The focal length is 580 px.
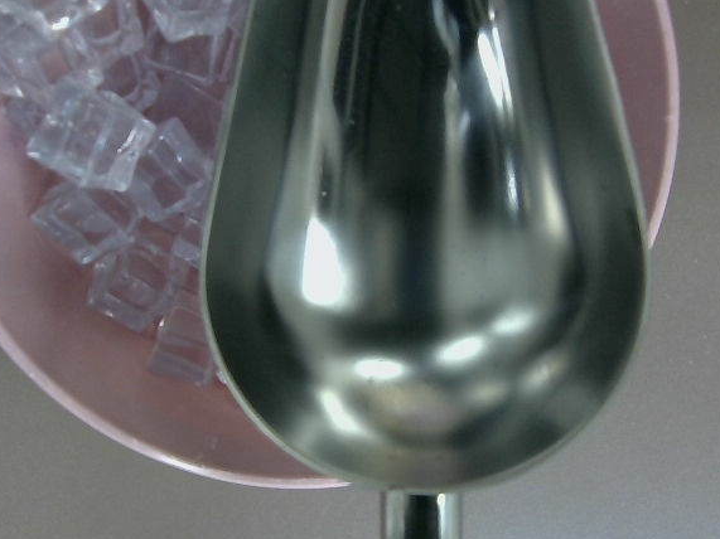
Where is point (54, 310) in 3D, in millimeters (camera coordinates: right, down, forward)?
(-90, 12, 172)

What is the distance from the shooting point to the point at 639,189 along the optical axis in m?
0.149

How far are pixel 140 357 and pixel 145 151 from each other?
6.5cm

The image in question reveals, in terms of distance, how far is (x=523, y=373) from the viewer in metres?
0.148

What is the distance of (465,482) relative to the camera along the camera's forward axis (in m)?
0.123

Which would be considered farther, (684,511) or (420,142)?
(684,511)

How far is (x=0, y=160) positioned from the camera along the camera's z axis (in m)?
0.168

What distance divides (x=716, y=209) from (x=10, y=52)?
287mm

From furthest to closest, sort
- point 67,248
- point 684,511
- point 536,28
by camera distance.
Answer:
point 684,511, point 67,248, point 536,28

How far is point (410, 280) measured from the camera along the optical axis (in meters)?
0.155

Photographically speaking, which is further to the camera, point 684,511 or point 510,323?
point 684,511

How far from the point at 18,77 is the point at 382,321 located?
0.399 feet

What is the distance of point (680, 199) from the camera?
0.270m

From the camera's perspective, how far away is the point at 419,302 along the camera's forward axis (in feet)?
0.503

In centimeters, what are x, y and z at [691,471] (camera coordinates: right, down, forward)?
(16.9, 10.3, 29.4)

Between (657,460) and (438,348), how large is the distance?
0.206m

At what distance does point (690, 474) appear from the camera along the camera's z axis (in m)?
0.294

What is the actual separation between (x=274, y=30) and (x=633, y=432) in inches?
10.00

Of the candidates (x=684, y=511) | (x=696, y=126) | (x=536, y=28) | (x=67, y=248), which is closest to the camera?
(x=536, y=28)

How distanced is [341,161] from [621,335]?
0.281ft

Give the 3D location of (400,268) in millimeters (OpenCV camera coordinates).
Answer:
(11, 0, 157)

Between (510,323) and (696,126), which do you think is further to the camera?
(696,126)

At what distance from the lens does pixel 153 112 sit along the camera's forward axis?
0.616 ft
